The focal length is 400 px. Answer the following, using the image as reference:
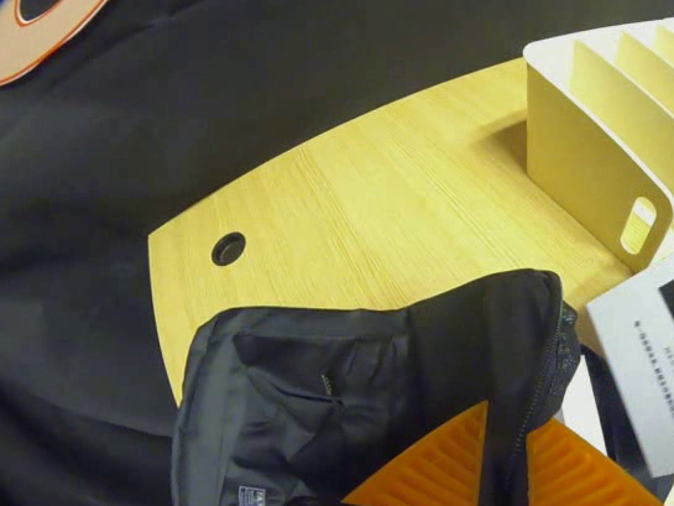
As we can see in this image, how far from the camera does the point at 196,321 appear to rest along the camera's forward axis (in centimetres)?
51.0

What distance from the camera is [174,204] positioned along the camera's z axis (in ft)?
2.06

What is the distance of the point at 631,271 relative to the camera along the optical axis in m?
0.34

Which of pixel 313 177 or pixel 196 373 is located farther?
pixel 313 177

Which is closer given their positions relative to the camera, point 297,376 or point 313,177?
point 297,376

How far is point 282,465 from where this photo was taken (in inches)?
11.39

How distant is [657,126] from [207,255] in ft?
1.98

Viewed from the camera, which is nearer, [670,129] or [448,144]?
[670,129]

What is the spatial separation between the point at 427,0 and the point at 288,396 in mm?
579

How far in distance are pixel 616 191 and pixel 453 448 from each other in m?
0.34

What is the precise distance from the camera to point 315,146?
62.7cm

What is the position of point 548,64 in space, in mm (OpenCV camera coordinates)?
(213, -246, 350)

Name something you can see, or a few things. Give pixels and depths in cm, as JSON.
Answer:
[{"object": "black cloth wall", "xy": [306, 25], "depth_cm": 44.6}, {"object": "light wooden table", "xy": [381, 198], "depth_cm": 51.9}]

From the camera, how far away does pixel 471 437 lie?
10.4 centimetres

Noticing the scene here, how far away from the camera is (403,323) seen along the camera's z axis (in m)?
0.32

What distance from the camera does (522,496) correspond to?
7.0 cm

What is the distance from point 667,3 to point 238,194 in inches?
40.79

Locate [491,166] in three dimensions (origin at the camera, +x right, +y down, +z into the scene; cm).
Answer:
(20.2, -13.6, 49.2)
